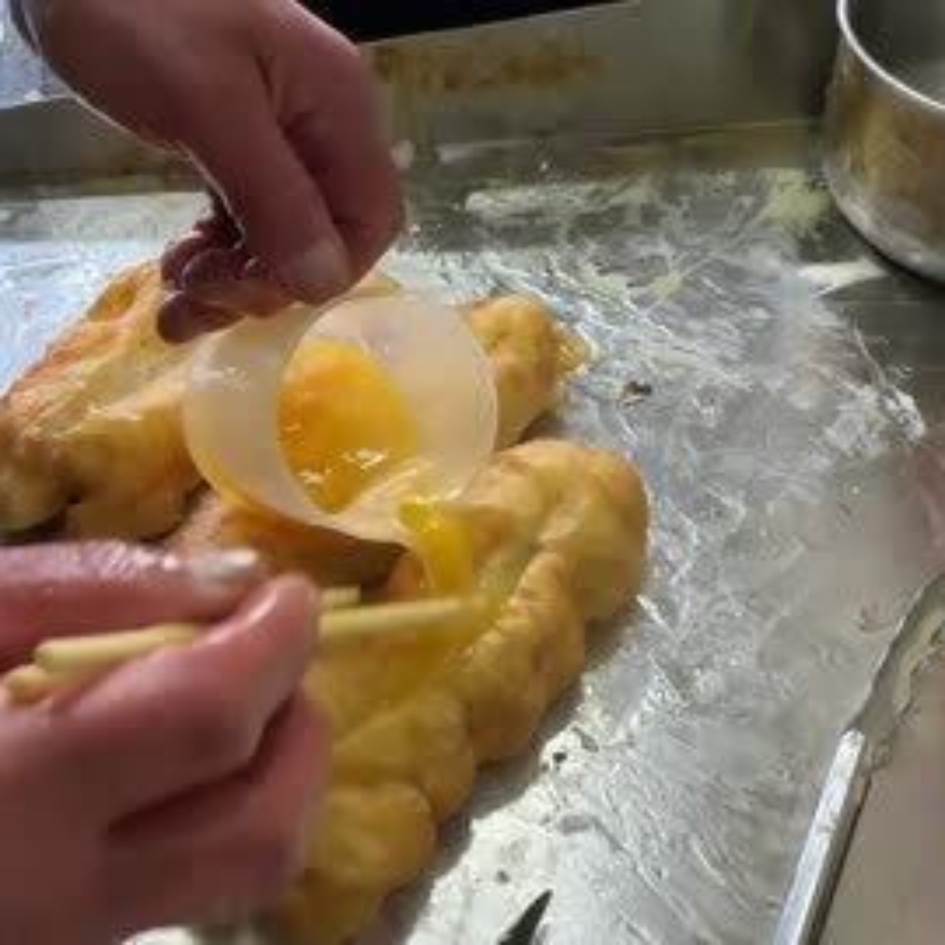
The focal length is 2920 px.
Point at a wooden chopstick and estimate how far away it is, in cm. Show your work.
Position in the image: (176, 635)
Endpoints: (1, 680), (481, 603)
Apparent span = sqrt((481 - 1)^2 + (680 - 603)^2) = 486 px
True span ≈ 11.4 cm
Depth = focal length * true span / apparent span = 2920 * 11.4 / 486 = 68.5 cm
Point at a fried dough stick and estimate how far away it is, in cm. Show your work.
Position in the image: (358, 561)
Endpoints: (176, 551), (572, 334)
Apparent span = sqrt((572 - 176)^2 + (551 - 334)^2) = 452 px
True span ≈ 15.6 cm
Depth = focal length * true span / apparent span = 2920 * 15.6 / 452 = 100.8 cm
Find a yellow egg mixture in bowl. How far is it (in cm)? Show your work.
Position in the image: (351, 421)
Endpoints: (194, 376), (484, 460)
Apparent span = sqrt((484 - 194)^2 + (460 - 376)^2) = 302 px
True span ≈ 10.0 cm
Depth = focal length * true span / apparent span = 2920 * 10.0 / 302 = 96.7 cm
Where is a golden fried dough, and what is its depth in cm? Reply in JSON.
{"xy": [89, 425], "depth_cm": 98.5}
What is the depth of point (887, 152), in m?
1.05
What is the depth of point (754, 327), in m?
1.07
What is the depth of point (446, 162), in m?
1.15
